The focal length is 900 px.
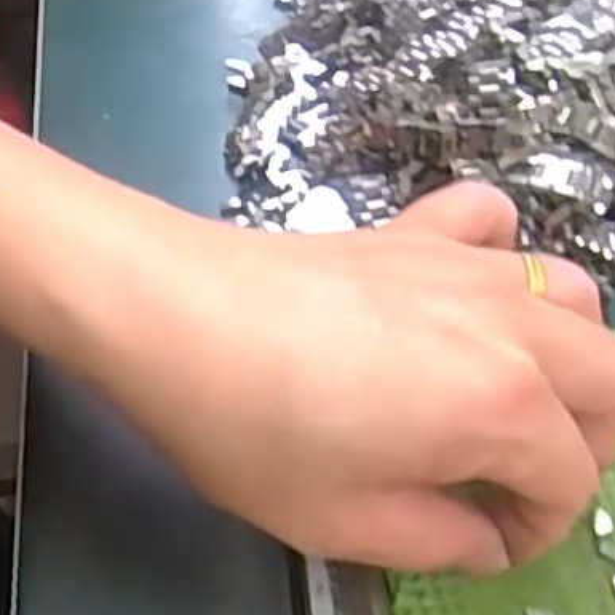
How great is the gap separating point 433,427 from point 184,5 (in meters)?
0.28

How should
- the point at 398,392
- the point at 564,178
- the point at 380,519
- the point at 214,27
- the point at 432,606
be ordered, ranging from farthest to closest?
1. the point at 214,27
2. the point at 564,178
3. the point at 432,606
4. the point at 380,519
5. the point at 398,392

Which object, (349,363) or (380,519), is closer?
(349,363)

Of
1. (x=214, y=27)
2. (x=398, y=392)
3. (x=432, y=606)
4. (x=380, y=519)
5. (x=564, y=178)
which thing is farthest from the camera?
(x=214, y=27)

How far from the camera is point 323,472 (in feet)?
0.62

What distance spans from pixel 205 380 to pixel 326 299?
31 millimetres

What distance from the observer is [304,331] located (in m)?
0.19

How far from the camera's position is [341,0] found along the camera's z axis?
0.37 meters

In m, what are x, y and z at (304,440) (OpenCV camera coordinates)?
(-0.001, 0.026, 0.184)

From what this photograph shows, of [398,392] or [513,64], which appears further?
[513,64]

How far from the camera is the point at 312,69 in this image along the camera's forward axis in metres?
0.36

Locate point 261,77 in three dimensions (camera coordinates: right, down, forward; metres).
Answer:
(-0.018, -0.089, 0.342)

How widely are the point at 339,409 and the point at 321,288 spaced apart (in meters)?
0.03

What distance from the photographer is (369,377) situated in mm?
183

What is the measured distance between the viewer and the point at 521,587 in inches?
9.55

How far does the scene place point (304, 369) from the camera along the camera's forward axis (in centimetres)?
18.2

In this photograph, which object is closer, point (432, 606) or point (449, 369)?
point (449, 369)

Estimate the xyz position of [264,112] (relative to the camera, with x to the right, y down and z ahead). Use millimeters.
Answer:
(-16, -74, 337)

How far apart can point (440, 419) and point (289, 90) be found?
19.3 cm

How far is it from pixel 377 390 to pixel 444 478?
0.03 meters

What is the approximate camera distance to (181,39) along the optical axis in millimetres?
383

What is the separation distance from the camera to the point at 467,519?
8.72 inches
